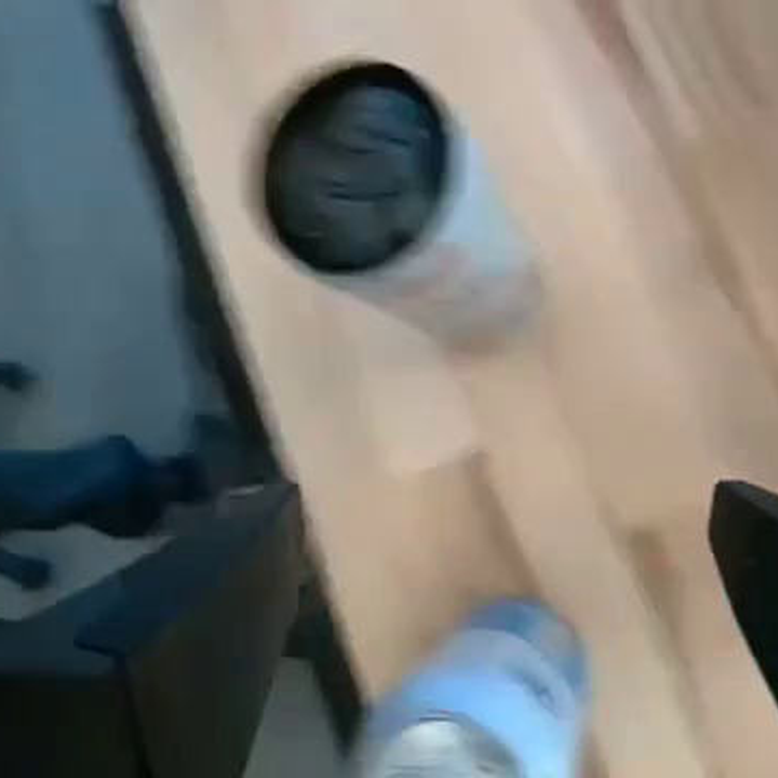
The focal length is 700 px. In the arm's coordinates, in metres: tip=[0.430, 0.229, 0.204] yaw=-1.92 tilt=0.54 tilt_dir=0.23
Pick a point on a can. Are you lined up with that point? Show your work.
Can: pixel (385, 215)
Going straight down, the gripper lands at: (624, 471)
Offset right in the image ≈ -0.043 m
Offset up in the image ≈ 0.066 m
Image right, in the arm's axes = (cos(yaw), sin(yaw)) = (cos(-1.92), sin(-1.92)) = (-0.342, -0.940)
Image up, in the arm's axes = (-sin(yaw), cos(yaw)) = (0.940, -0.342)
Move = offset right × image right + offset up × image up = -0.043 × (-0.342, -0.940) + 0.066 × (0.940, -0.342) = (0.077, 0.018) m
Goal = tip + move = (0.430, 0.229) + (0.077, 0.018) = (0.507, 0.247) m
Length of the move = √(0.077² + 0.018²) = 0.079 m
Lined up (within 0.02 m)? 0.079 ≥ 0.02, so no
